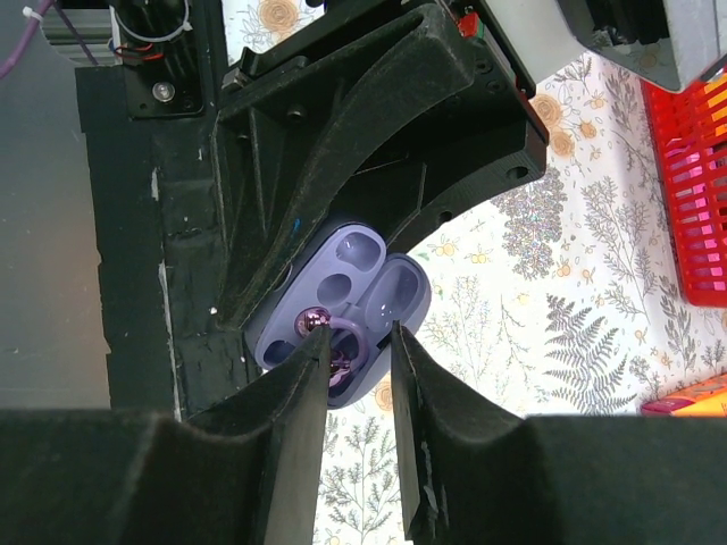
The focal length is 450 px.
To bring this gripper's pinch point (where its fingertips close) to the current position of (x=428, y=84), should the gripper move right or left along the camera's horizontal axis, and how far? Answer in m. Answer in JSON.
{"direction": "right", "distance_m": 0.019}

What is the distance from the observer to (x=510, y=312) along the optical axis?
458mm

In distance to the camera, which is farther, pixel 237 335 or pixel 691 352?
pixel 691 352

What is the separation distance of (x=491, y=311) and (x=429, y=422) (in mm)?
399

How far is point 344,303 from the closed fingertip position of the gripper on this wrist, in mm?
16

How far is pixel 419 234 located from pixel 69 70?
422 millimetres

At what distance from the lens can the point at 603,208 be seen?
491mm

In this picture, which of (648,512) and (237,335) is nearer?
(648,512)

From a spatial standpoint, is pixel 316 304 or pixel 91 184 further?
pixel 91 184

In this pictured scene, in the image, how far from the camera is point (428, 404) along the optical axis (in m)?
0.082

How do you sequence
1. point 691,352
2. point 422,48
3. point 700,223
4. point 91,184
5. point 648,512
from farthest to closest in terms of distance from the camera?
point 691,352
point 700,223
point 91,184
point 422,48
point 648,512

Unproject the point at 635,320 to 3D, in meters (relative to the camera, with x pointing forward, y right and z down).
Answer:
(0.481, 0.295, 0.047)

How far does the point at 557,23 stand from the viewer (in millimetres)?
131

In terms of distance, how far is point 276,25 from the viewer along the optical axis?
453 millimetres

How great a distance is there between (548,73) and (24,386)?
451 millimetres

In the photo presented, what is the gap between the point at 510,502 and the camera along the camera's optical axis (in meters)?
0.040

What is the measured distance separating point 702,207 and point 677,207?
30 millimetres

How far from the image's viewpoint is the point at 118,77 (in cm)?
42.0

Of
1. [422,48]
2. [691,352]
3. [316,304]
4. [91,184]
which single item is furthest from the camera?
[691,352]

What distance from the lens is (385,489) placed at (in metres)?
0.416

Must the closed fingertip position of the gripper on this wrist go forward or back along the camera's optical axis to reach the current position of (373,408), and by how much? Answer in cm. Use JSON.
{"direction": "forward", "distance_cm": 27.4}

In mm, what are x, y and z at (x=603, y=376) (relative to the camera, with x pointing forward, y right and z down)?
(467, 253, 104)

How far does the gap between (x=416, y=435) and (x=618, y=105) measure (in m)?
0.564

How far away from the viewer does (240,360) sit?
41.1 cm

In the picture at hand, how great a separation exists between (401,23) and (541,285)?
1.317 feet

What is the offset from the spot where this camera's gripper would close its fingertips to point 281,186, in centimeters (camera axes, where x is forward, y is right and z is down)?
(0.9, -2.8, -5.1)

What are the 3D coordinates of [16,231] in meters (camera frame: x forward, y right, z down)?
(0.391, -0.308, -0.041)
